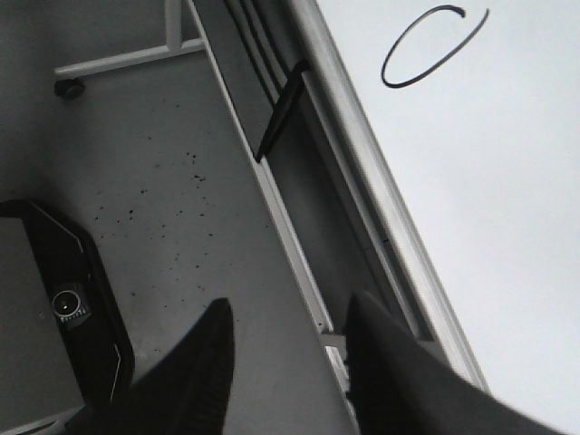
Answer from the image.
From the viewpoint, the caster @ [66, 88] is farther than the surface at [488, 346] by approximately 0.812 m.
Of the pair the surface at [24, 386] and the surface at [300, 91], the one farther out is the surface at [24, 386].
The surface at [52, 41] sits 1.147 m from the camera.
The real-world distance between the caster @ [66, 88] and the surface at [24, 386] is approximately 0.738 m.
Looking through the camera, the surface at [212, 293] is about 1.080 m away.
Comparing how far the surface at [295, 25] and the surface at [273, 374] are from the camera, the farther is the surface at [273, 374].
